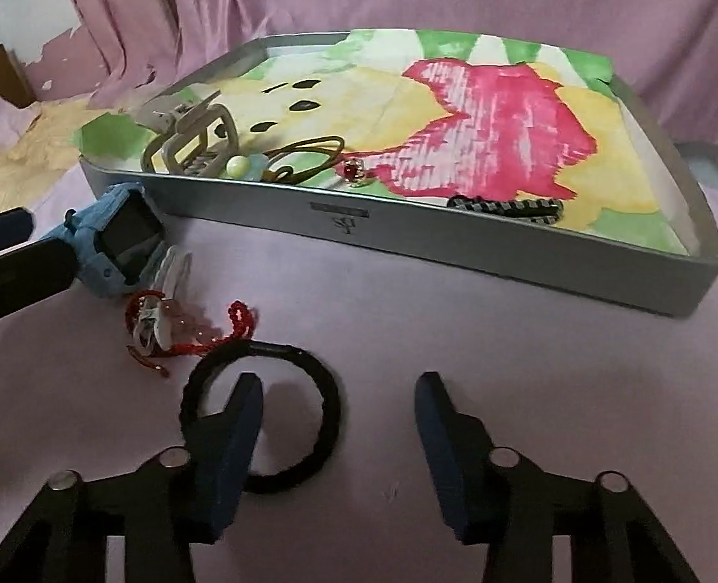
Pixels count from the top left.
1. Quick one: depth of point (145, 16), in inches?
39.4 in.
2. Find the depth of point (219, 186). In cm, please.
15.7 cm.
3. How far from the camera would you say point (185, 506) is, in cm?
6.1 cm.
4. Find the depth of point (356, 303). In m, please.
0.152 m.
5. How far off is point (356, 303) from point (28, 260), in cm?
12.0 cm.
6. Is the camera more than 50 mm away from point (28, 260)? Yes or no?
Yes.
